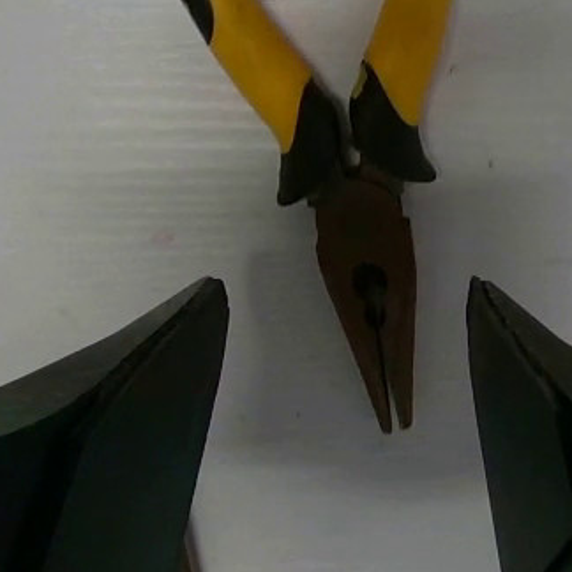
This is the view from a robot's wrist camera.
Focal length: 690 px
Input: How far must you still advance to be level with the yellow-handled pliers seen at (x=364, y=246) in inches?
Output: 0.4
